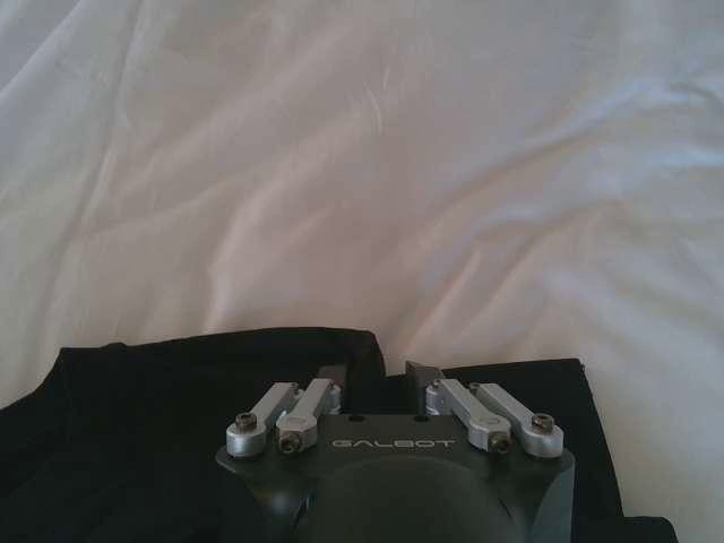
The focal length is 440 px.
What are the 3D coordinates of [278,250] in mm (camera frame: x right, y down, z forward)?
(-45, -14, 257)

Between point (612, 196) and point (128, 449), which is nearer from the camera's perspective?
point (128, 449)

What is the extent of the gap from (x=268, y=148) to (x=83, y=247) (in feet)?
0.409

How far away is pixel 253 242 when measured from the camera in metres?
0.260

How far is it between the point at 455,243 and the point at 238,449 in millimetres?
184

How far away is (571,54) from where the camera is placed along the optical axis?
1.064 feet

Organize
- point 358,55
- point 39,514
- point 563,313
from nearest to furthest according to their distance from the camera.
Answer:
point 39,514 → point 563,313 → point 358,55

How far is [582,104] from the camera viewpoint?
12.16 inches

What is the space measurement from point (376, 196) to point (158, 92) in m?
0.165

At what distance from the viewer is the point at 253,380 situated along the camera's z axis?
22.6 centimetres

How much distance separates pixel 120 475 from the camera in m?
0.204

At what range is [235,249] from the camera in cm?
25.9

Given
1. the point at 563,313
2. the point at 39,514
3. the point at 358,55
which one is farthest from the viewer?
the point at 358,55

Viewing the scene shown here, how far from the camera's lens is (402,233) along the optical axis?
0.265m

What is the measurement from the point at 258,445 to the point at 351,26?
0.307 meters

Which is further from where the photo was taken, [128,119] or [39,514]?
[128,119]

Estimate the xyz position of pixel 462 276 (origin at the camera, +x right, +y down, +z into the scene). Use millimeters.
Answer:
(61, 1, 257)

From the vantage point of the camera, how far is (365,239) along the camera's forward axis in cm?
26.1

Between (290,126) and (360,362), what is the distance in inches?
6.42

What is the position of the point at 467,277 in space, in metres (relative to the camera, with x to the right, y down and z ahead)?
(0.064, 0.001, 0.258)

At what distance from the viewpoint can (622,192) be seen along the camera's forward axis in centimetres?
28.4

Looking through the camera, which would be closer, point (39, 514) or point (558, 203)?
point (39, 514)

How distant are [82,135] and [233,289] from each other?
0.491 ft
